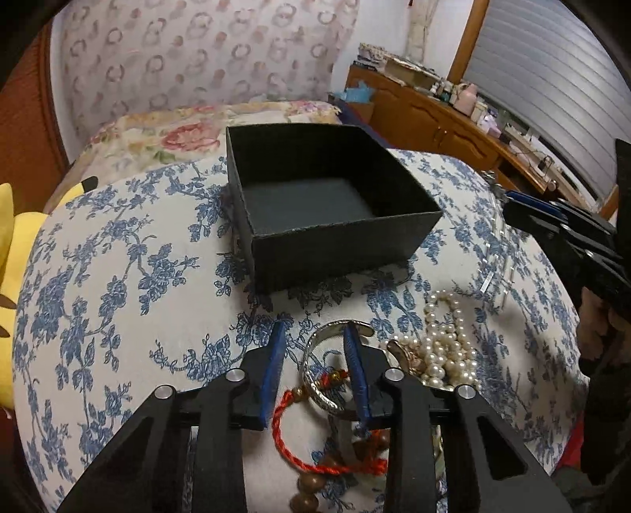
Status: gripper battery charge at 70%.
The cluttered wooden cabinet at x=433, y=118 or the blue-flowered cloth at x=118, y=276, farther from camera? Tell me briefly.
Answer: the cluttered wooden cabinet
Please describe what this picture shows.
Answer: The picture shows a black gripper reaching towards assorted jewellery beside an open black box on a surface covered with a blue and white floral cloth, with a wooden cabinet in the background.
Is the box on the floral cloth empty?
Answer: Yes, it appears empty.
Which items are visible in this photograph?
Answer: An open box, bead and pearl jewellery, a metallic bangle, a floral cloth, black gripper jaws and a wooden cabinet are visible.
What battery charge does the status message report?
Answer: The reported battery charge is 70%.
